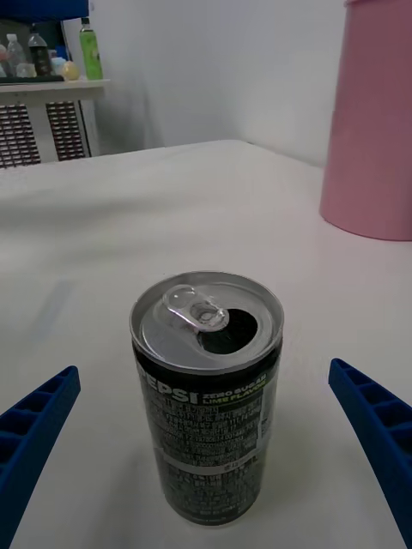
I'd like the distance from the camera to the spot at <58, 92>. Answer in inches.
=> 50.6 inches
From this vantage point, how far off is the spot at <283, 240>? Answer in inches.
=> 15.0 inches
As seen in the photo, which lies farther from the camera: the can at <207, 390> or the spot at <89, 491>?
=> the spot at <89, 491>
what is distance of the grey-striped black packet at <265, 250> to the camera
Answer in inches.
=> not in view
